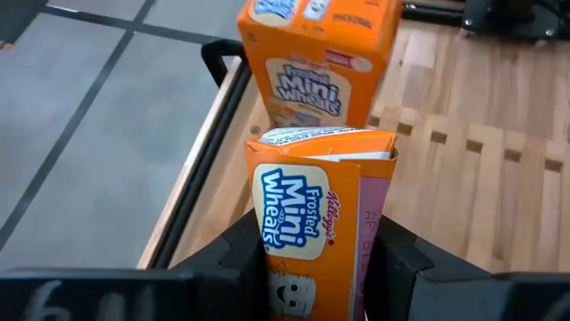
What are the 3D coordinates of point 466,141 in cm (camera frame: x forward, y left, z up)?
(22.1, -13.9, 1.7)

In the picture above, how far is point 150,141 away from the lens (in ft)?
4.54

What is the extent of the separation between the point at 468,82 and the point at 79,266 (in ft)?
5.03

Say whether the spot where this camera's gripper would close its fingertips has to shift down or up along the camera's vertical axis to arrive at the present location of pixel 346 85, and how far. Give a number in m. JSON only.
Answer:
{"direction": "up", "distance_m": 0.058}

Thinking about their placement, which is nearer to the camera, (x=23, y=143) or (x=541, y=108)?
(x=541, y=108)

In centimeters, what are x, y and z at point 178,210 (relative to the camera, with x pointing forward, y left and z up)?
(40.4, 15.2, -6.7)

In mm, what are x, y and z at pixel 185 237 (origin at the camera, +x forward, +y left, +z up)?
(398, 140, -103)

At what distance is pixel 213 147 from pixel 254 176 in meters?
0.38

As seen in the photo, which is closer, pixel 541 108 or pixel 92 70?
pixel 541 108

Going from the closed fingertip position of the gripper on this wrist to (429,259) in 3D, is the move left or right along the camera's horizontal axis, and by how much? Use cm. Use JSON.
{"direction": "right", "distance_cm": 2.1}

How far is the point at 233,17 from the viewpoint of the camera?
1.58 meters

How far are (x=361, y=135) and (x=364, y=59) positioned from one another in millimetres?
70

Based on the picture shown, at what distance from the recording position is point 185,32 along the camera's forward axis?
1590mm

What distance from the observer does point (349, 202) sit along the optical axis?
0.07 m

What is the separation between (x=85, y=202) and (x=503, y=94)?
1.58m

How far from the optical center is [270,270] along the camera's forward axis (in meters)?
0.07

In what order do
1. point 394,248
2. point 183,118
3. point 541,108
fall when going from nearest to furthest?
point 394,248
point 541,108
point 183,118

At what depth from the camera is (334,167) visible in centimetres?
6.4

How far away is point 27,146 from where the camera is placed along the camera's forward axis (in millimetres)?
1489

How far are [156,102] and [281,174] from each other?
1570 mm

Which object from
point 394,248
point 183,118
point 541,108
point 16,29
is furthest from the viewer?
point 16,29

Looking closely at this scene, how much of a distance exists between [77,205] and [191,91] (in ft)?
2.48

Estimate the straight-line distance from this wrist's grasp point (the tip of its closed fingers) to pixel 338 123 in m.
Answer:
0.08

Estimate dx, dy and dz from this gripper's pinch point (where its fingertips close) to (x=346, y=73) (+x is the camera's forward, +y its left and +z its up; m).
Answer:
(0.027, -0.018, 0.061)

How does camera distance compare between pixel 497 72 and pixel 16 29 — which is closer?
pixel 497 72

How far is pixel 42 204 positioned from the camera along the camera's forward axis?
4.481 ft

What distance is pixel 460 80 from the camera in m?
0.42
